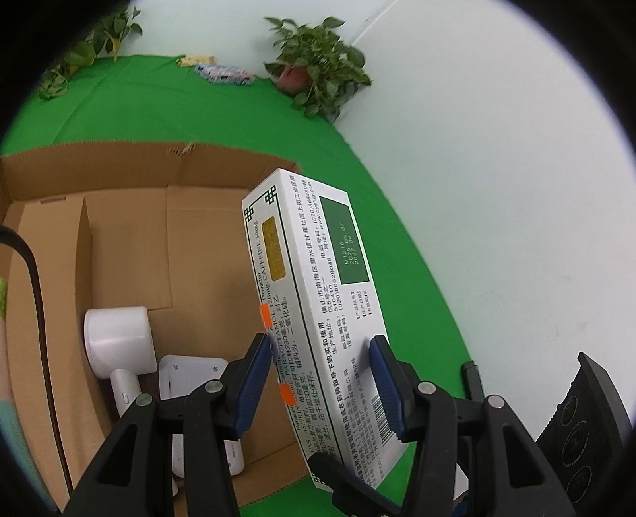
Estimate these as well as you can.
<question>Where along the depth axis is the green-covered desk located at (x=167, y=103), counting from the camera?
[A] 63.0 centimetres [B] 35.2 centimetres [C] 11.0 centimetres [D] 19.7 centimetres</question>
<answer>[B] 35.2 centimetres</answer>
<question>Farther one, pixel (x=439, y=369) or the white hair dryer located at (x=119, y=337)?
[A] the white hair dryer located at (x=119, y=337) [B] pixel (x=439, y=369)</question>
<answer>[B] pixel (x=439, y=369)</answer>
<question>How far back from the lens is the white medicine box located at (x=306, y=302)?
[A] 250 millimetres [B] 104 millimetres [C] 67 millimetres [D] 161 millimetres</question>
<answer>[B] 104 millimetres</answer>
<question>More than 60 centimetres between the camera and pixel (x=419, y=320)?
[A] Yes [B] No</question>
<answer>[B] No</answer>
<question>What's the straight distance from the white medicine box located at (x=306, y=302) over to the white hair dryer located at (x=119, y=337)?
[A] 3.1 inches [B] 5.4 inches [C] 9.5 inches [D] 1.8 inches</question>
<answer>[B] 5.4 inches</answer>
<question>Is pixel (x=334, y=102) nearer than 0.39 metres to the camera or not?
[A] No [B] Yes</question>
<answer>[A] No</answer>
